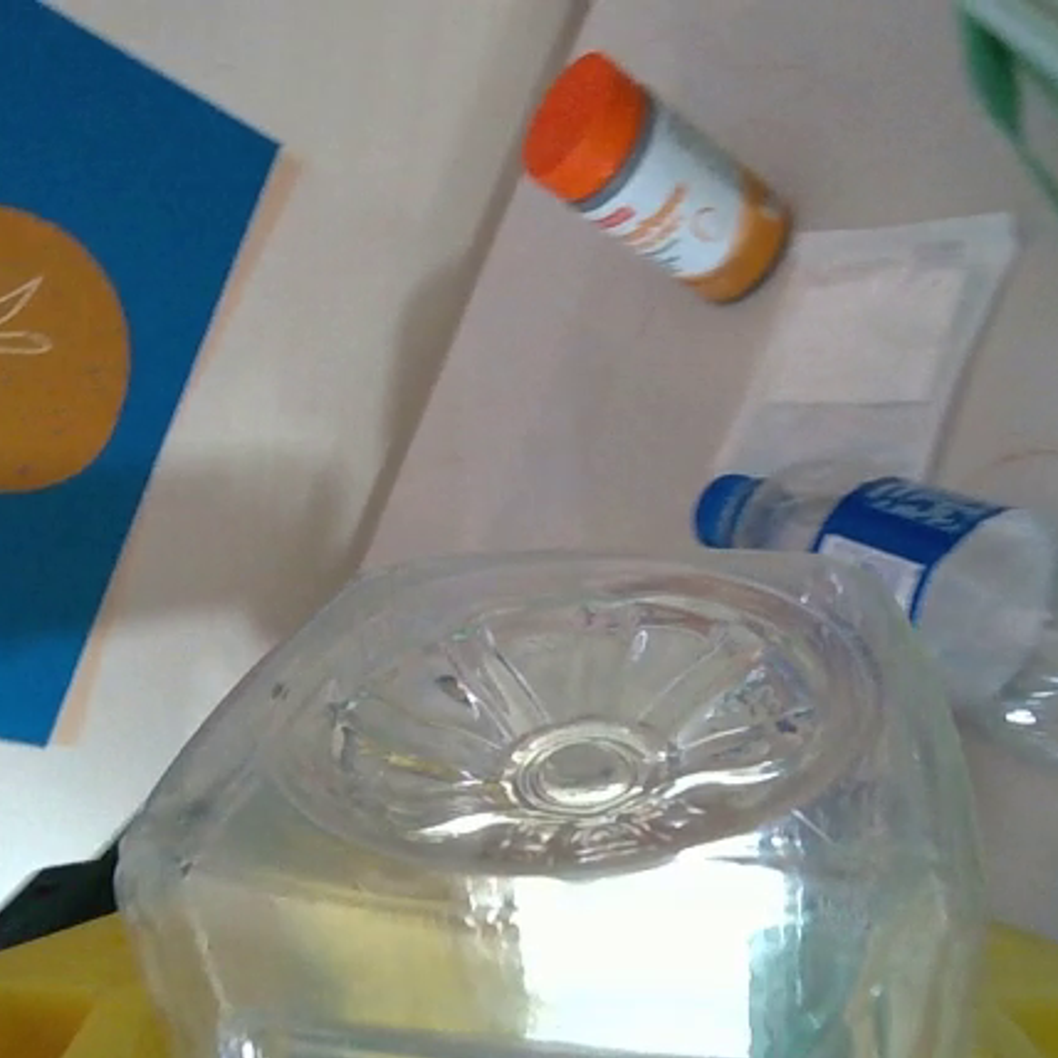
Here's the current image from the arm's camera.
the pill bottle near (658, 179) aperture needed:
5.2 cm
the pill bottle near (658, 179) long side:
11.7 cm
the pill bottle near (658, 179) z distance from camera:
36.8 cm
